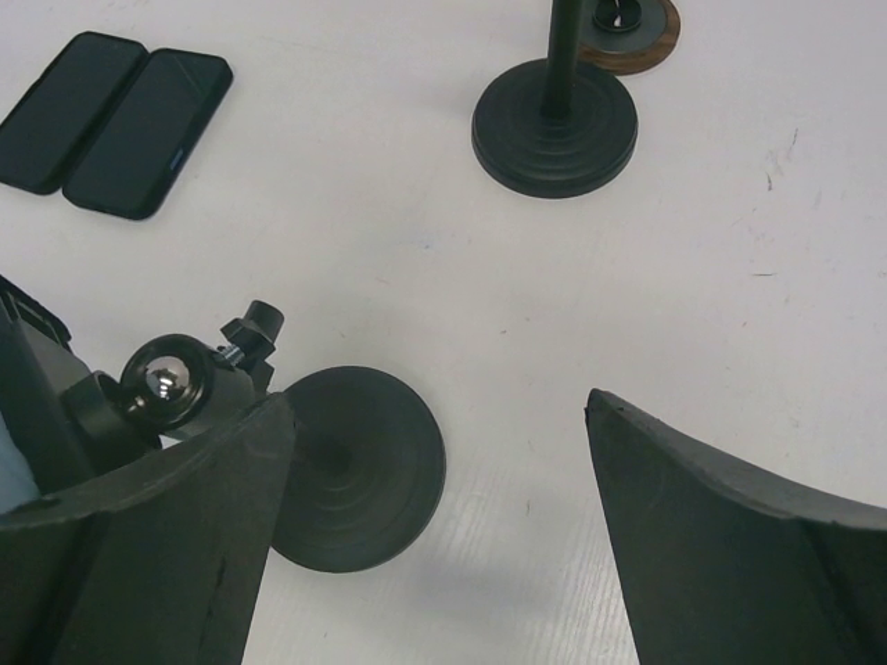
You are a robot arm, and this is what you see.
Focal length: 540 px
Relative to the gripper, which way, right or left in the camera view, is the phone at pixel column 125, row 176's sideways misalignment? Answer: left
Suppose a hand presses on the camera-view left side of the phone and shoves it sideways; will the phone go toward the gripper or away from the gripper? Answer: toward the gripper
